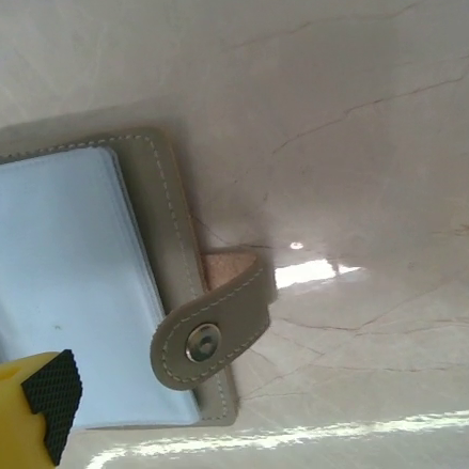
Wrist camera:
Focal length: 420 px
Determine the axial distance between the fingertips and the blue-tinted sleeve at [43, 288]. Give it in centimetres.
4.4

Sideways move to line up with the blue-tinted sleeve at [43, 288], please. Give it in centimetres.
left 7.7

